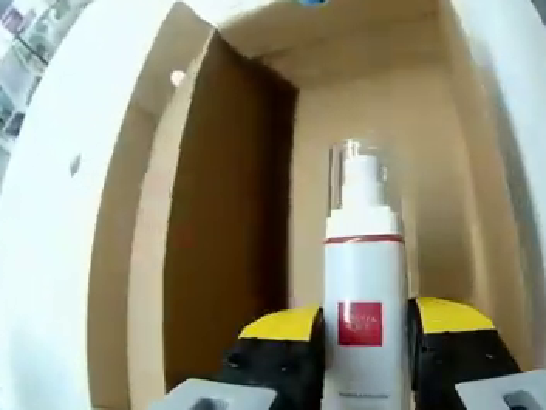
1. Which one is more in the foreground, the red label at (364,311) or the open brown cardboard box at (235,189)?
Going with the red label.
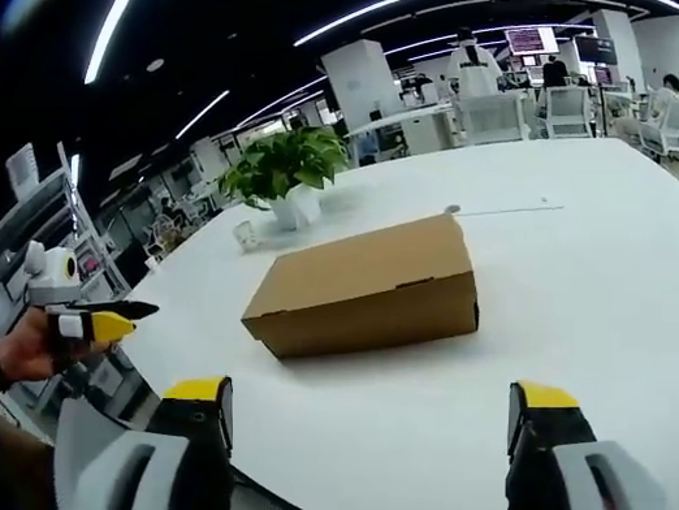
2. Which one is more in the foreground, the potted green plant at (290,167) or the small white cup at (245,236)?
Going with the potted green plant.
